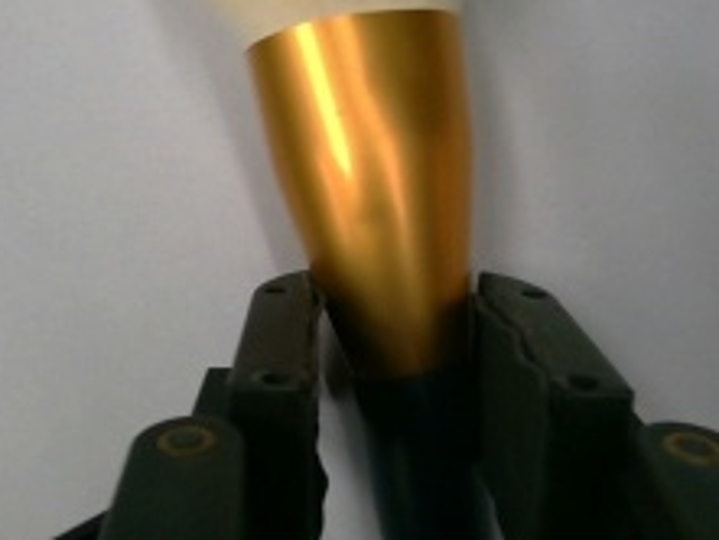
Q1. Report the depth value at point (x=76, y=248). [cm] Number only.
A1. 13.2

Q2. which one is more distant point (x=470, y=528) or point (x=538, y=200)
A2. point (x=538, y=200)

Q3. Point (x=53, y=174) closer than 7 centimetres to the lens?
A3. No.

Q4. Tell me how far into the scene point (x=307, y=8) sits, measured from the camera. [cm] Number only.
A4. 9.0

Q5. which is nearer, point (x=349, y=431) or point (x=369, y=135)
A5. point (x=369, y=135)

